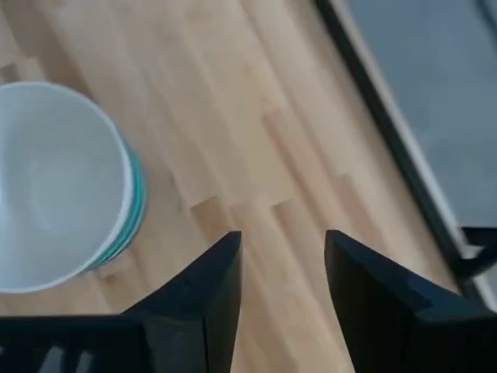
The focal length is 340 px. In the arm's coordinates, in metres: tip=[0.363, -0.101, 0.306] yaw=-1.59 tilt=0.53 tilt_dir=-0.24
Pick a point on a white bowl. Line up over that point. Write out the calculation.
White bowl: at (25, 171)
Spot straight below the gripper: (230, 242)
Error right in the image ≈ -0.177 m
Error up in the image ≈ 0.057 m
Image right, in the arm's axes = (cos(yaw), sin(yaw)) = (cos(-1.59), sin(-1.59)) = (-0.019, -1.000)
Image up, in the arm's axes = (-sin(yaw), cos(yaw)) = (1.000, -0.019)
Move = error right × image right + error up × image up = -0.177 × (-0.019, -1.000) + 0.057 × (1.000, -0.019) = (0.060, 0.176) m
Target = tip + move = (0.363, -0.101) + (0.060, 0.176) = (0.423, 0.075) m
Length of the move = √(0.060² + 0.176²) = 0.186 m
Already lined up (within 0.02 m)? 0.186 ≥ 0.02, so no
